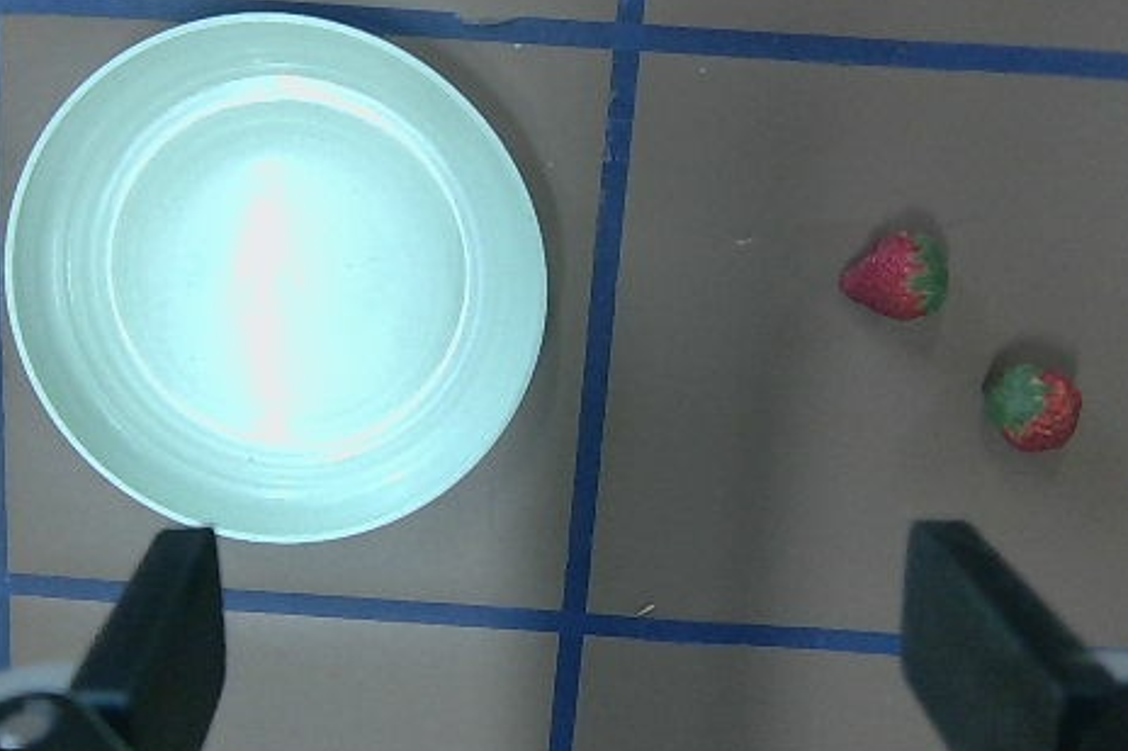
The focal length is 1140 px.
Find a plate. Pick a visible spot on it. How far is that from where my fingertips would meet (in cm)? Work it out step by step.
Where the fingertips would meet: at (560, 549), depth ≈ 15.9 cm
Plate: at (278, 258), depth ≈ 43.2 cm
Ahead = object depth − fingertip depth = 43.2 − 15.9 = 27.3 cm
Right of the fingertips ≈ -8.7 cm
Down from the fingertips ≈ -4.4 cm
Distance = √(ahead² + right² + down²) = √(27.3² + (-8.7)² + (-4.4)²) = 29.0 cm
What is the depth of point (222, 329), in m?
0.438
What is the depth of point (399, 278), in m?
0.431
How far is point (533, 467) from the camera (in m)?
0.455
